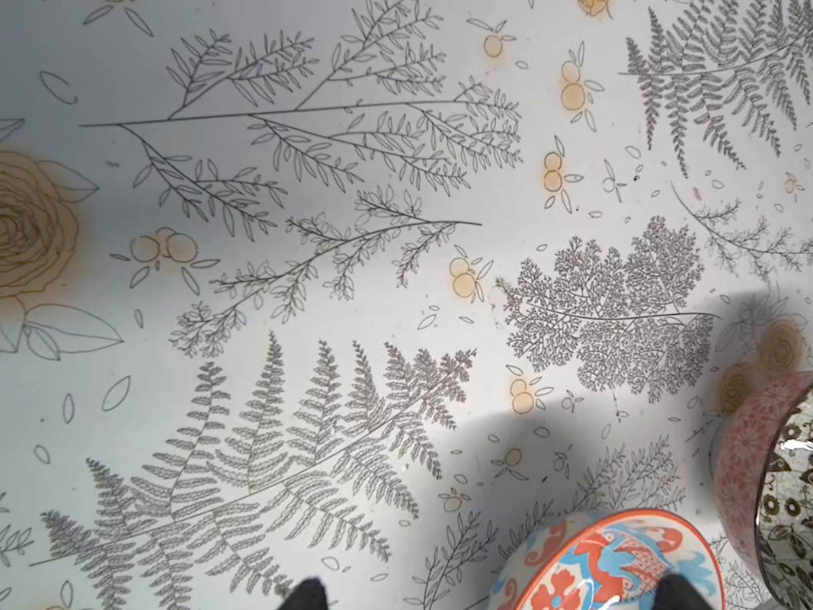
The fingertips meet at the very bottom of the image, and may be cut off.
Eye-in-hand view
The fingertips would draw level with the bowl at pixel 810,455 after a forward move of 0.174 m.
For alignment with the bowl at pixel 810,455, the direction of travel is right.
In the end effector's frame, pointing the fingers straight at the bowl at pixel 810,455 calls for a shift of 0.194 m to the right and 0.124 m down.
